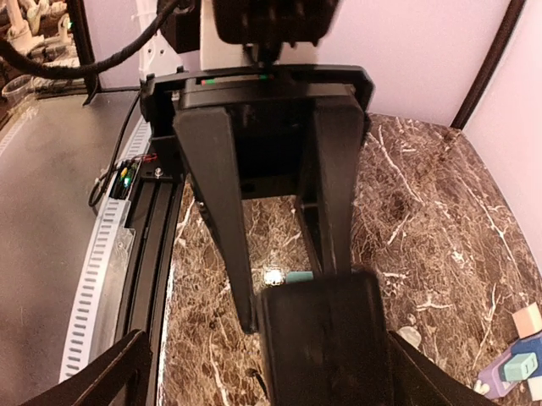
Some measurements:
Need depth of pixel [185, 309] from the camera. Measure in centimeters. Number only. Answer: 33.2
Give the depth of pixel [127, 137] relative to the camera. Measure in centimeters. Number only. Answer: 51.6
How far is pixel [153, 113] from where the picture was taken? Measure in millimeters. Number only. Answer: 114
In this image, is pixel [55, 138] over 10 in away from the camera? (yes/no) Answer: yes
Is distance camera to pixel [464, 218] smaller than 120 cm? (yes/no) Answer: yes
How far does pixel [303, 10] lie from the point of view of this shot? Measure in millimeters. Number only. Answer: 68
